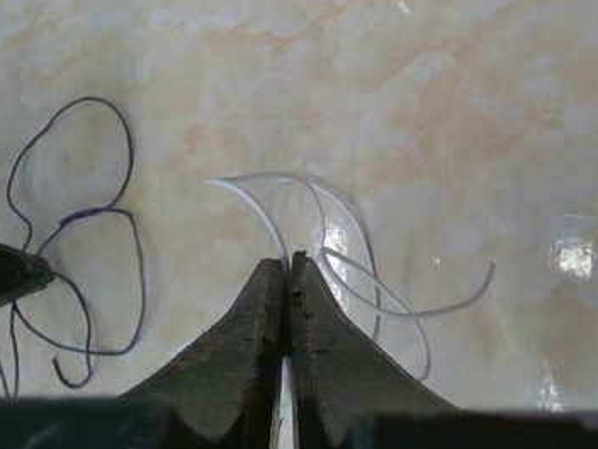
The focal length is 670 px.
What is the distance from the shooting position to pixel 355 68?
273 mm

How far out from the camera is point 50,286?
0.37m

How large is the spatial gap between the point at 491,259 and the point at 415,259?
0.096 feet

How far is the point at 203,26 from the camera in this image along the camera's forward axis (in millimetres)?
322

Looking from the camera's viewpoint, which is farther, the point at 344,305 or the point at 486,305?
the point at 344,305

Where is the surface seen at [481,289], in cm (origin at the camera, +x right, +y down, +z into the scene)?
(6.5, 2.3, 23.9)

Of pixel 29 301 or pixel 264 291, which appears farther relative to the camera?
pixel 29 301

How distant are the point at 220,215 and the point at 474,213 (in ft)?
0.39

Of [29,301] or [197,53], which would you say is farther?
[29,301]

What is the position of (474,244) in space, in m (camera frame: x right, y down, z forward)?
(0.064, 0.007, 0.241)

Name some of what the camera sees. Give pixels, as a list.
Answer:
- thin white wire (270, 174)

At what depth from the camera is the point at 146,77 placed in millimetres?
340

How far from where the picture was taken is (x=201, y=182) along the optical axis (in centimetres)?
31.5

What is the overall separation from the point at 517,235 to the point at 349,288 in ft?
0.23

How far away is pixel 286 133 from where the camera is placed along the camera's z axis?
29.0cm

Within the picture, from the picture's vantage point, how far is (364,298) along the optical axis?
26.4 cm

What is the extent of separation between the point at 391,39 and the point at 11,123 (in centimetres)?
25.4

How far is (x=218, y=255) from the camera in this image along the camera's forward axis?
1.006ft
